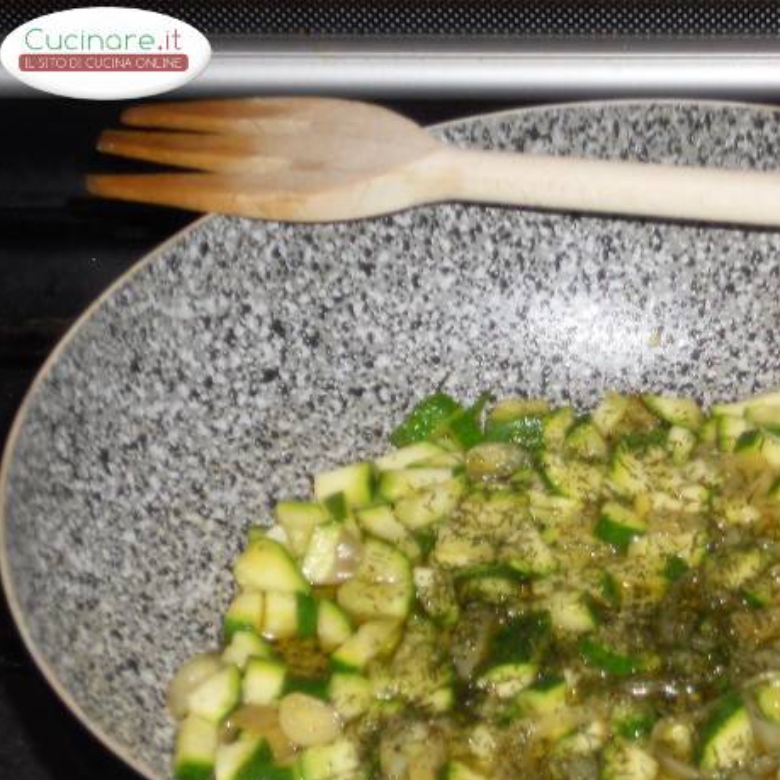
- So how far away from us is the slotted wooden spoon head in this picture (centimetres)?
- ~53.8 cm
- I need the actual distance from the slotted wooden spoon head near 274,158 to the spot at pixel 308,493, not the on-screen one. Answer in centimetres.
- ~9.4 cm
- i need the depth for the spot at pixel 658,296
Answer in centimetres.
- ~59.4 cm
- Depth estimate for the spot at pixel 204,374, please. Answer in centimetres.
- ~56.3 cm
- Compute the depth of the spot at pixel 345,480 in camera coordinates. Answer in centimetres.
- ~57.0 cm
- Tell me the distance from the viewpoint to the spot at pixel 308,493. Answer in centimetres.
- ~57.8 cm
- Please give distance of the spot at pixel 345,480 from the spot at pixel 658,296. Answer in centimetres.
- ~10.2 cm
